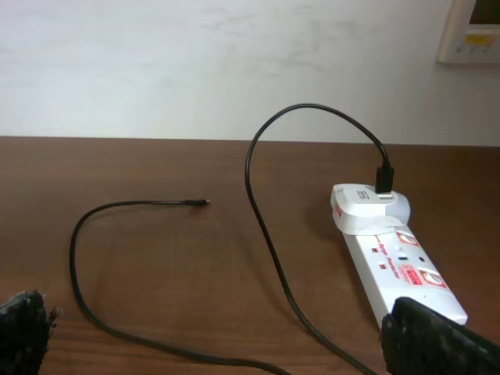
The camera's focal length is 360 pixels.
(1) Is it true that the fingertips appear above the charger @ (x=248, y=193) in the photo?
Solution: no
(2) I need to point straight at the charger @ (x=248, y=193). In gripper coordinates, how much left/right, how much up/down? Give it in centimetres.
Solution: right by 3.6 centimetres, then down by 14.2 centimetres
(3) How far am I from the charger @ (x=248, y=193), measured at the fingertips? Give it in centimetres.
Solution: 38.4 centimetres
